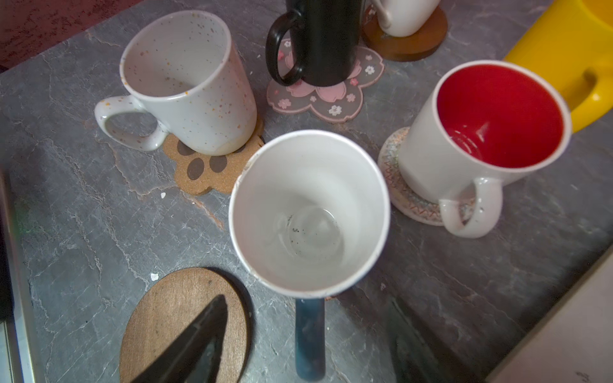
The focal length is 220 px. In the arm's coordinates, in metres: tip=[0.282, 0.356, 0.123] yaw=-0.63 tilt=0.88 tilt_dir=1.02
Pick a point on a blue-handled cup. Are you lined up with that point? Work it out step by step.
Blue-handled cup: pixel (308, 212)
Going straight down, the gripper lands at: (303, 305)
Gap right in the image ~ 0.000 m
Gap up in the image ~ 0.070 m
Image right, in the arm's axes = (cos(yaw), sin(yaw)) = (cos(-0.63), sin(-0.63)) = (0.808, -0.589)
Image up, in the arm's axes = (-sin(yaw), cos(yaw)) = (0.589, 0.808)
Move = gap right * image right + gap up * image up = 0.000 * (0.808, -0.589) + 0.070 * (0.589, 0.808) = (0.041, 0.057) m
Target = tip + move = (0.282, 0.356) + (0.041, 0.057) = (0.323, 0.413) m
Length of the move = sqrt(0.041**2 + 0.057**2) = 0.070 m
Lined up (within 0.02 m)? 0.070 >= 0.02, so no
